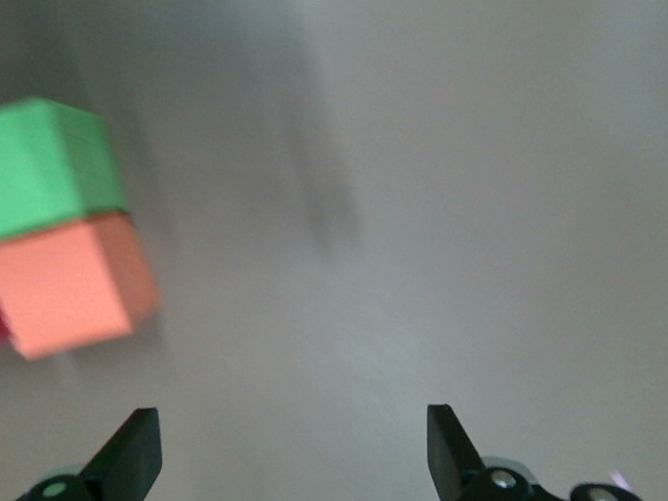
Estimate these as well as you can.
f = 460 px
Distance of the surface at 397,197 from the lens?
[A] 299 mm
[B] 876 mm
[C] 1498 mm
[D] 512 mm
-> A
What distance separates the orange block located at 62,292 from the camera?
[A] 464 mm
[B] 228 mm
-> B
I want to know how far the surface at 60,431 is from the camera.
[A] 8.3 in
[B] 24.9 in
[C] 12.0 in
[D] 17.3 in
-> C
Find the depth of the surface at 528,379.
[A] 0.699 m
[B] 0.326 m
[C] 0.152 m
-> B
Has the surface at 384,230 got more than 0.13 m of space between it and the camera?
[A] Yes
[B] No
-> A
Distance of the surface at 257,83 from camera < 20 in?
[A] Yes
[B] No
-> A
